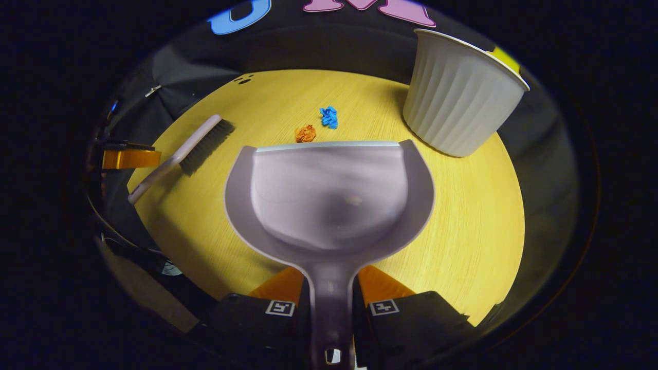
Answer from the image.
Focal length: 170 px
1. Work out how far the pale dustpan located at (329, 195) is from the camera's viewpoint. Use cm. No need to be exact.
approx. 18 cm
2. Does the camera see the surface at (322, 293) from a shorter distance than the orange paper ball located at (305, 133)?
yes
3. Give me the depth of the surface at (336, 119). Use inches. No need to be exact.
approx. 11 in
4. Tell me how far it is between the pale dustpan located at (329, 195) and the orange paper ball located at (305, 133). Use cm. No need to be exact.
approx. 14 cm
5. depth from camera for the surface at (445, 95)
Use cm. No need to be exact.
approx. 17 cm
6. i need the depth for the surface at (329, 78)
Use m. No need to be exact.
approx. 0.41 m
